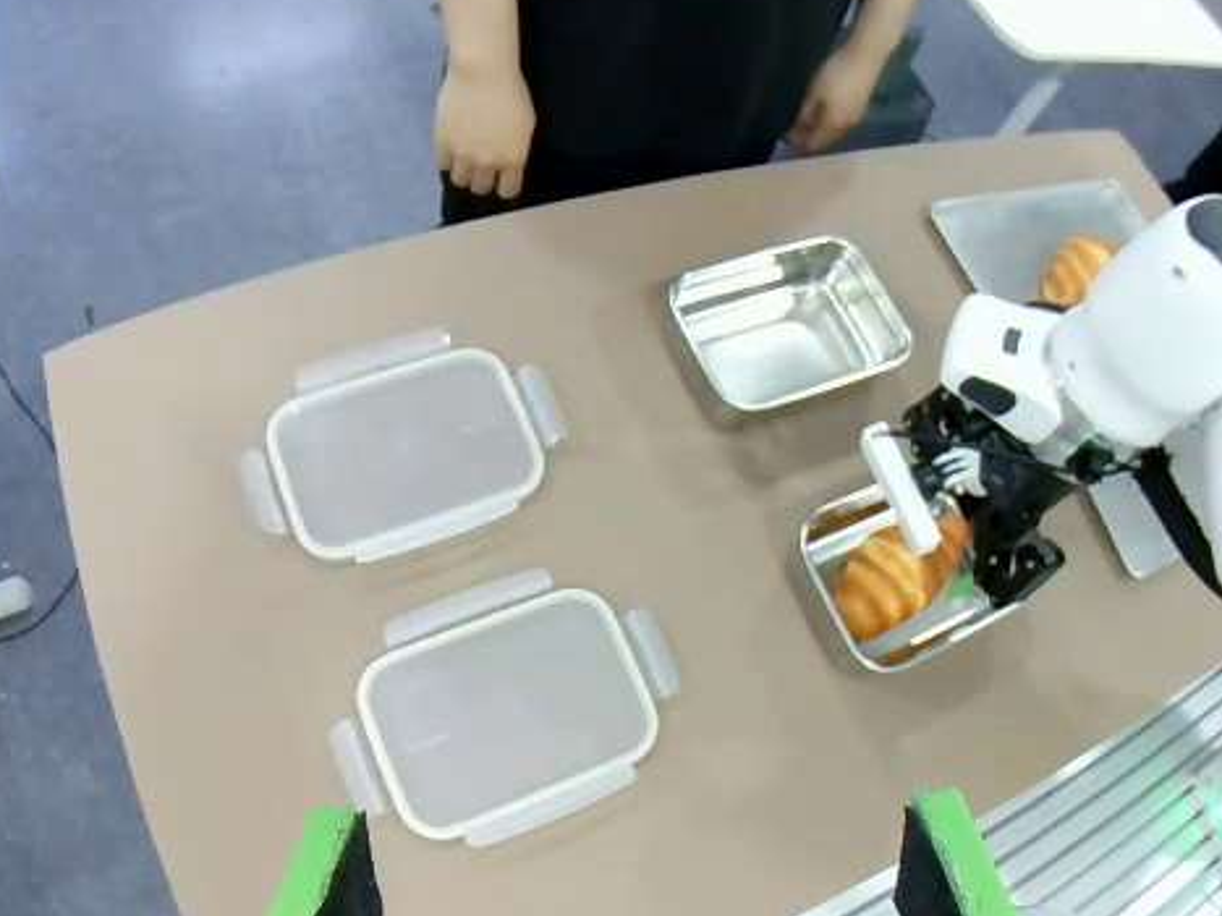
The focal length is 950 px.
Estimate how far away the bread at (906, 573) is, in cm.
70.7
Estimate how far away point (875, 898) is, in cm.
77.9
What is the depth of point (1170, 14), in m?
1.16
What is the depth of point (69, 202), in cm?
159.9
